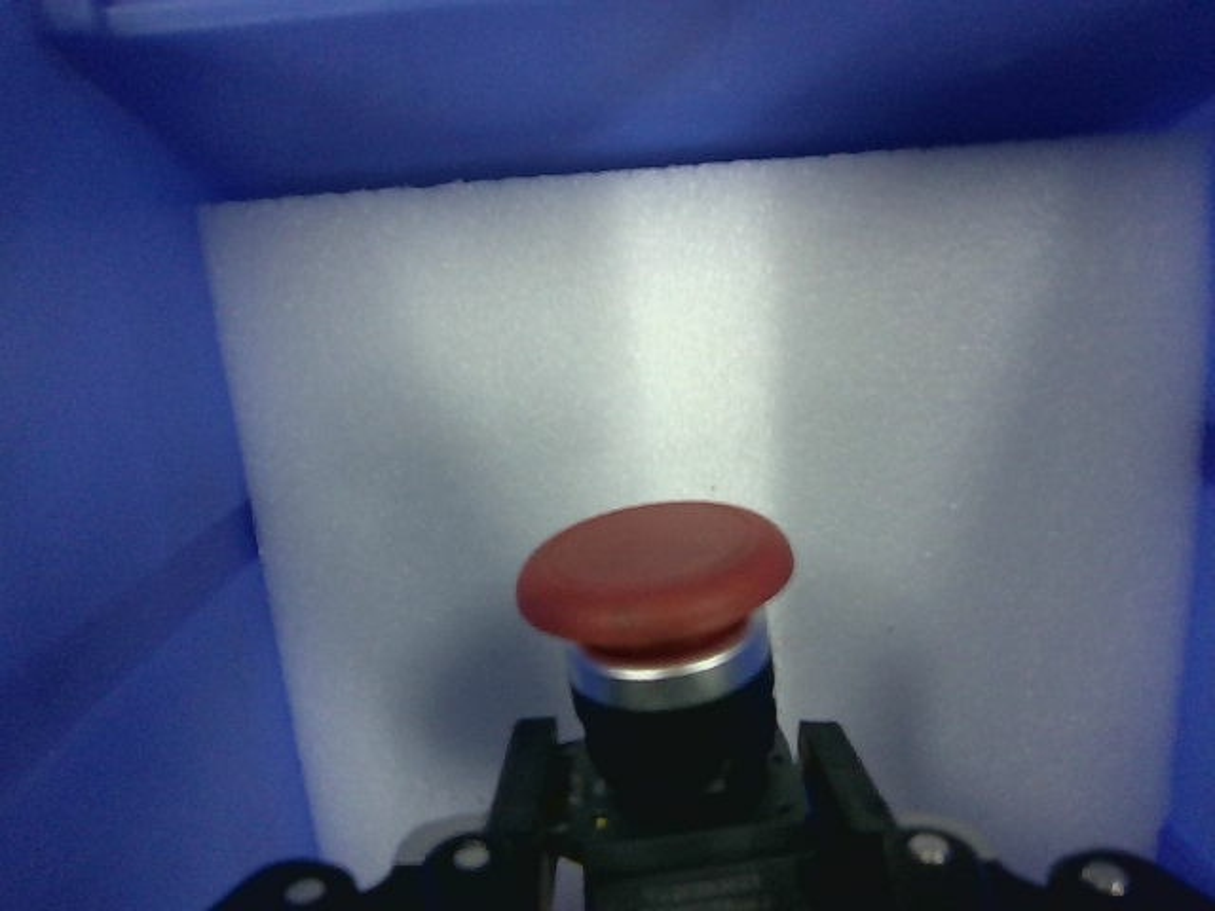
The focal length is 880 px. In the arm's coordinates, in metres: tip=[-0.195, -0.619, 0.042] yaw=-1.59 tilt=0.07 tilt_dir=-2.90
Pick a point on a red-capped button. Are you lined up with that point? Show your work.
Red-capped button: pixel (659, 579)
Spot straight below the gripper: (670, 737)
Offset right in the image ≈ -0.004 m
Offset up in the image ≈ 0.044 m
Image right, in the arm's axes = (cos(yaw), sin(yaw)) = (cos(-1.59), sin(-1.59)) = (-0.019, -1.000)
Image up, in the arm's axes = (-sin(yaw), cos(yaw)) = (1.000, -0.019)
Move = offset right * image right + offset up * image up = -0.004 * (-0.019, -1.000) + 0.044 * (1.000, -0.019) = (0.044, 0.003) m
Goal = tip + move = (-0.195, -0.619) + (0.044, 0.003) = (-0.151, -0.616) m
Length of the move = sqrt(0.044^2 + 0.003^2) = 0.044 m
Lined up (within 0.02 m)? 0.044 >= 0.02, so no
